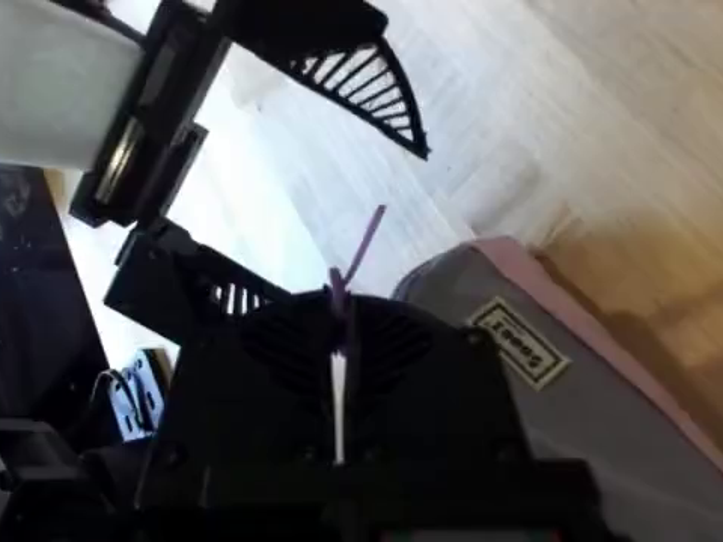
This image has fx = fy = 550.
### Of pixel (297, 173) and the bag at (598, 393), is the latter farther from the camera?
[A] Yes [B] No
B

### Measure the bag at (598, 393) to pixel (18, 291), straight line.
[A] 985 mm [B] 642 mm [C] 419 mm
B

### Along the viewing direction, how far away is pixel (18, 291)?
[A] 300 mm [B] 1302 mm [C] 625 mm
C

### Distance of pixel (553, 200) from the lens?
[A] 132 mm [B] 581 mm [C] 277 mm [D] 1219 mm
C

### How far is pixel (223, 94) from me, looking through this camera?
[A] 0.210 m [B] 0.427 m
B

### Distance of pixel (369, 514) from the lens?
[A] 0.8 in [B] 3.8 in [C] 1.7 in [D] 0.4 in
B

